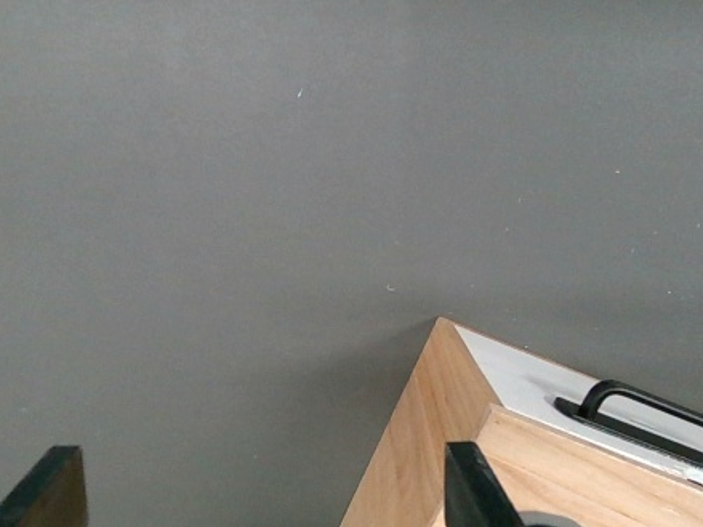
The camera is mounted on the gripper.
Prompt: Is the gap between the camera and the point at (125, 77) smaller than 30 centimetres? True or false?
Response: false

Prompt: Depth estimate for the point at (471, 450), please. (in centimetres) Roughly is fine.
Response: Roughly 15 centimetres from the viewpoint.

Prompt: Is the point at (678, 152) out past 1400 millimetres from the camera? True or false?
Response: false

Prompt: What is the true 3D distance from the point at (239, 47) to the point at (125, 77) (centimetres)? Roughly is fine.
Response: I get 11 centimetres.

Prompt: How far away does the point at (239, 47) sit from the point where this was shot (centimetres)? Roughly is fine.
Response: About 56 centimetres from the camera.

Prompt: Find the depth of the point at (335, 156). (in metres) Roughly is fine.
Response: The point at (335, 156) sits about 0.58 metres away.

